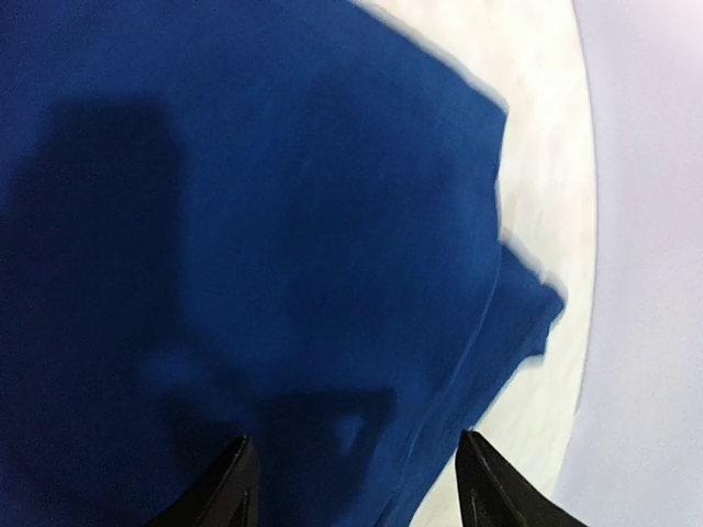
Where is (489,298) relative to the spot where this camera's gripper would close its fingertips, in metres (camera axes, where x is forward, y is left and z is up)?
(0.063, -0.058, 0.037)

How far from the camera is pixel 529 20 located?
14.8cm

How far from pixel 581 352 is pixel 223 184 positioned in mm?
282

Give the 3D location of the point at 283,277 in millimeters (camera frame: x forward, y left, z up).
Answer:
(100, 19, -4)

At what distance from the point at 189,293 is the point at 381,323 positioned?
0.061m

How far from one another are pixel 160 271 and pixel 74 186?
0.030 meters

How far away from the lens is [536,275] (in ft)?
0.591

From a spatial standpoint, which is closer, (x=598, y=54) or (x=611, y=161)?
(x=598, y=54)

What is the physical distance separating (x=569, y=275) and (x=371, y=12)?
189mm

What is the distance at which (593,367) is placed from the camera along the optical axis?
29.0 centimetres

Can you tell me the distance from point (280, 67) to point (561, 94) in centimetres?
16.5

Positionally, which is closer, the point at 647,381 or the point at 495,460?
the point at 495,460

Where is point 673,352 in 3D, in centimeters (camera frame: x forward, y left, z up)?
(21.8, -25.7, -7.3)

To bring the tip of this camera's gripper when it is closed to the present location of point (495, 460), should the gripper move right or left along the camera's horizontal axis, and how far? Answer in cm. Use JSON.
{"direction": "right", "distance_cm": 3.2}

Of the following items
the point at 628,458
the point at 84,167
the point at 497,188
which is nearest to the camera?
the point at 84,167

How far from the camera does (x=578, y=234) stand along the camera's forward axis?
0.678 ft

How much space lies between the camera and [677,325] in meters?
0.211

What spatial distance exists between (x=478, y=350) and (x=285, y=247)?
107 millimetres

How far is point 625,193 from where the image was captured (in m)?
0.222

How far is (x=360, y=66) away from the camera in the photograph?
4.00 inches

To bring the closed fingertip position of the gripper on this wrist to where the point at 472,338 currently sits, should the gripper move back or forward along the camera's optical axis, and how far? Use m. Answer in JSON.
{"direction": "forward", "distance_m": 0.061}

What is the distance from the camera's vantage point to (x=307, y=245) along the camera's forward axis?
0.102 meters

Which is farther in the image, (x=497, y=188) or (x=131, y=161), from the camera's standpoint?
(x=497, y=188)

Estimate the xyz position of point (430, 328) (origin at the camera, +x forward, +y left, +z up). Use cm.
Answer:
(13.4, -2.8, -2.4)

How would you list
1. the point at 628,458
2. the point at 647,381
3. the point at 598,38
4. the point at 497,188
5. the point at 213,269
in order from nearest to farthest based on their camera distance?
the point at 213,269 < the point at 497,188 < the point at 598,38 < the point at 647,381 < the point at 628,458

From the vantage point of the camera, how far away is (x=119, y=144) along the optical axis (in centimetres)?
7.2

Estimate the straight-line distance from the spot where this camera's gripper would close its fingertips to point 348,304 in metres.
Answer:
0.045
